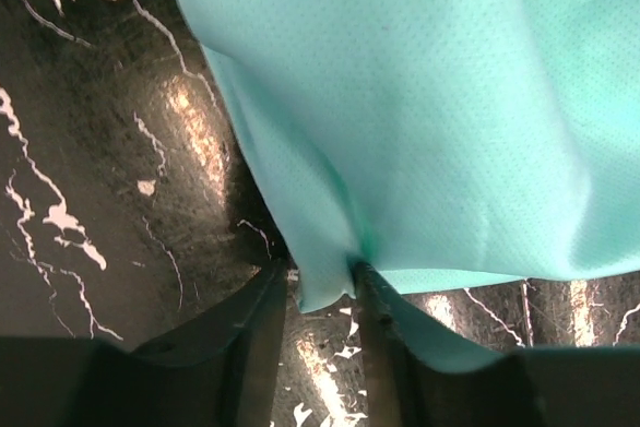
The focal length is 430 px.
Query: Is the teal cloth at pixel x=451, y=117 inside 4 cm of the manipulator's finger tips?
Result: No
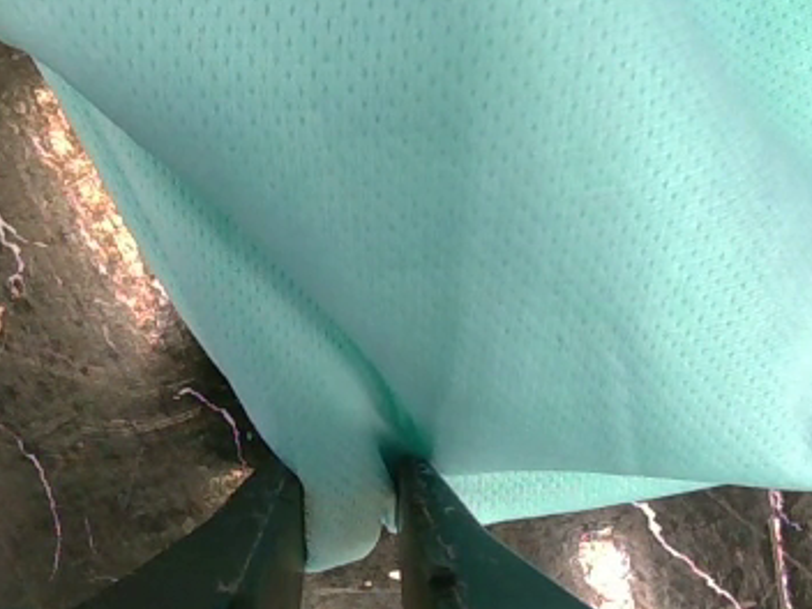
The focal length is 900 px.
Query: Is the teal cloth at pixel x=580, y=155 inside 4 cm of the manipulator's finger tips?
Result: No
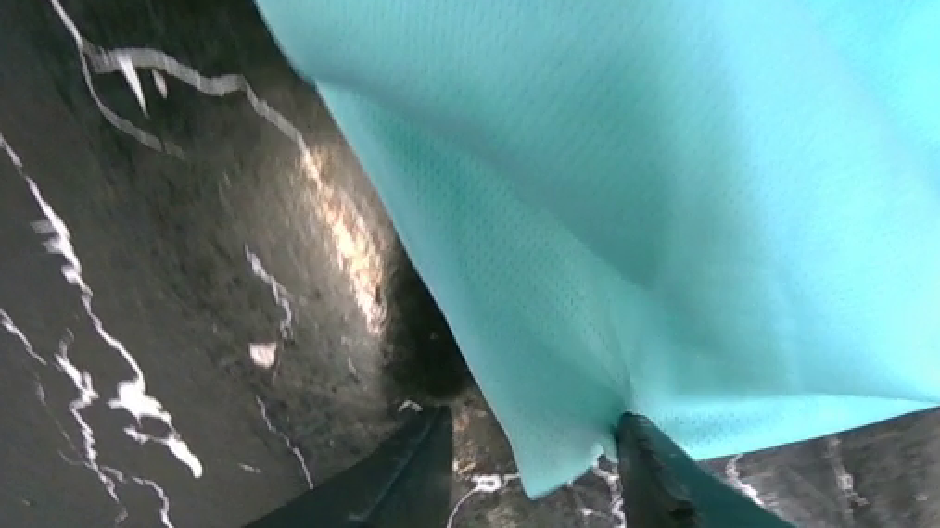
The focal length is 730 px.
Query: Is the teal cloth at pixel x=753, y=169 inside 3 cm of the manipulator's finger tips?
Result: No
